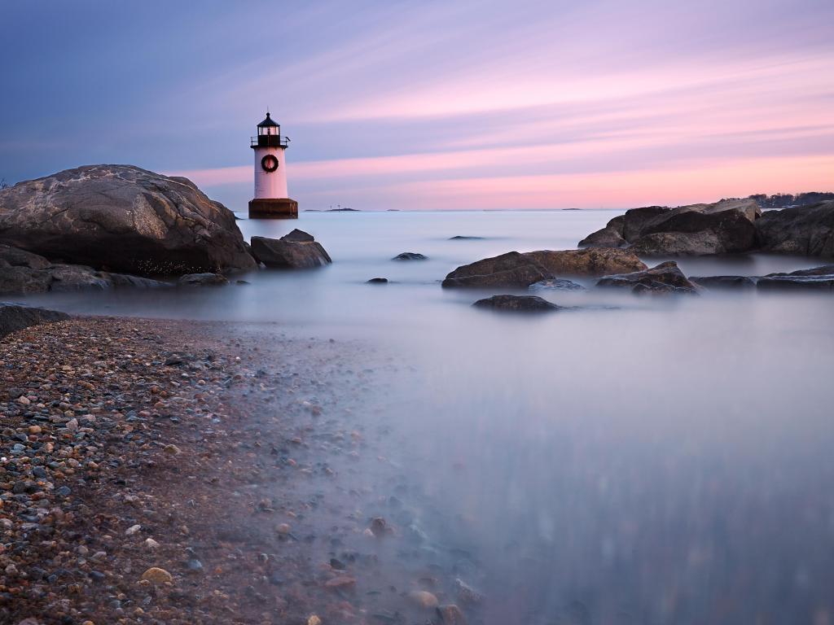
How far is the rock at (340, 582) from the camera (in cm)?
243.6
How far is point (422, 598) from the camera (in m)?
2.39
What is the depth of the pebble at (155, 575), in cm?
230.1
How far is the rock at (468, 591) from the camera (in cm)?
244.1
